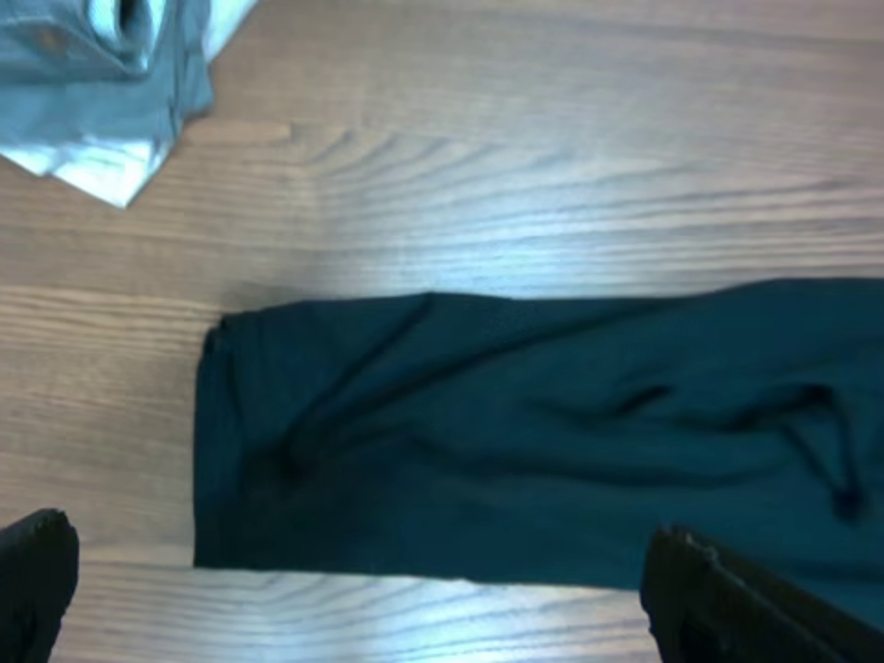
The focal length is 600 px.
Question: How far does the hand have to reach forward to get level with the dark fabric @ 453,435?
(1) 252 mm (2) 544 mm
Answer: 1

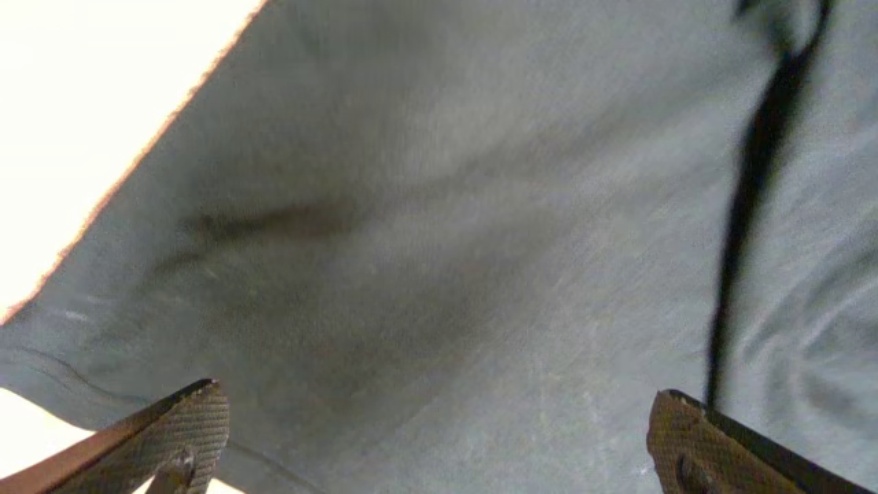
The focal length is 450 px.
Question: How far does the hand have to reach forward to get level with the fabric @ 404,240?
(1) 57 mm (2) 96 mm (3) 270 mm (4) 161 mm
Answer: 2

